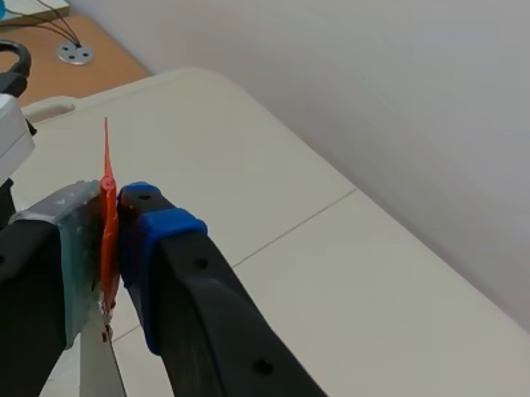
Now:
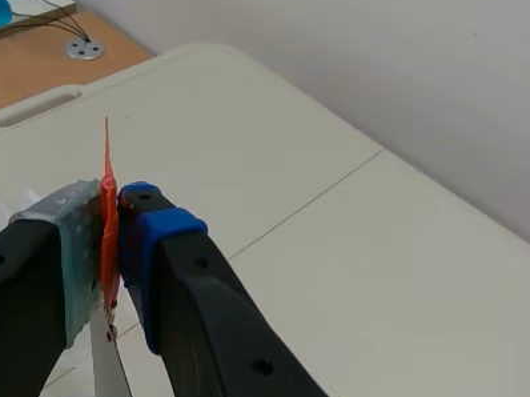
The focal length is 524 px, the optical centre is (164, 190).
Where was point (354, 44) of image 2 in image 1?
[338, 83]
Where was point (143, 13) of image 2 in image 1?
[136, 26]
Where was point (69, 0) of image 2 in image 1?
[63, 3]
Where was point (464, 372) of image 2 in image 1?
out of view
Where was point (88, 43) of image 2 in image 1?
[79, 48]
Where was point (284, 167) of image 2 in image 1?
[264, 197]
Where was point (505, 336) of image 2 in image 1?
[452, 375]
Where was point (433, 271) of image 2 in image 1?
[393, 309]
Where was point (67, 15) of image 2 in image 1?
[59, 17]
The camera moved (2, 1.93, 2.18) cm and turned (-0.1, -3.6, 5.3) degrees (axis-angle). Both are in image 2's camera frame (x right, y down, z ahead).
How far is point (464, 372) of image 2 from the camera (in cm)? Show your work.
Same point in image 1: out of view, so can't triangulate
Depth by eye ≈ 40.4 cm
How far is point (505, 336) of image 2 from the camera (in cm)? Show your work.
Same point in image 1: (452, 375)
Lens distortion: too large to triangulate
Depth by eye ≈ 42.8 cm
